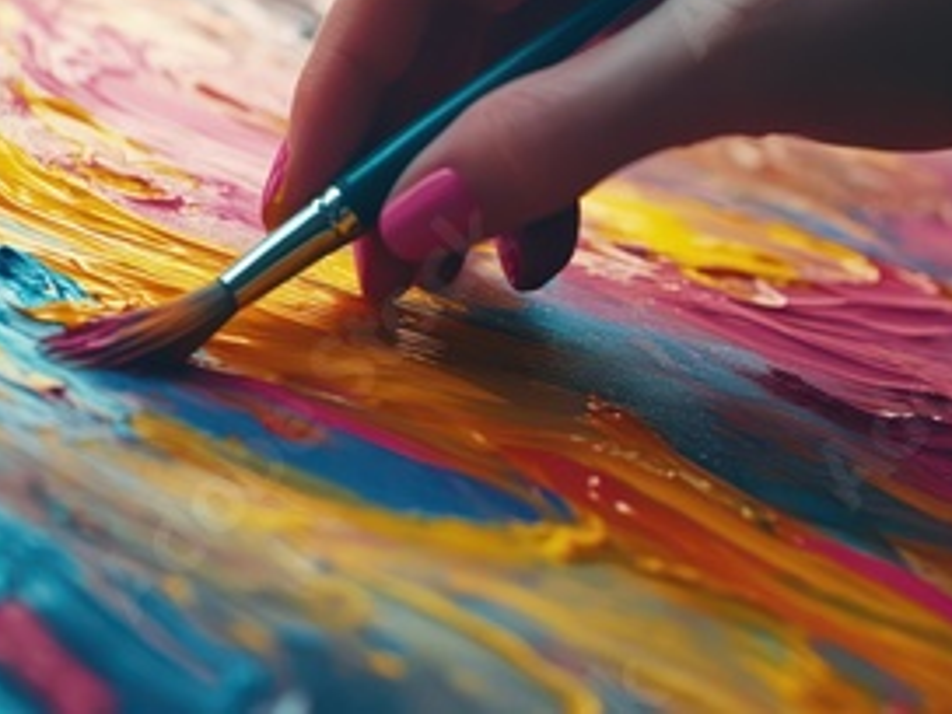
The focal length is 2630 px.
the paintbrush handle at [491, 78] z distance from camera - 0.44 m
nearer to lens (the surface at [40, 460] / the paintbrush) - the surface at [40, 460]
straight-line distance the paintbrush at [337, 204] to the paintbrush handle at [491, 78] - 0.04 m
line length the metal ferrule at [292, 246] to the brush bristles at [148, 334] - 0.04 m
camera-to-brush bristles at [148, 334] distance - 0.40 m
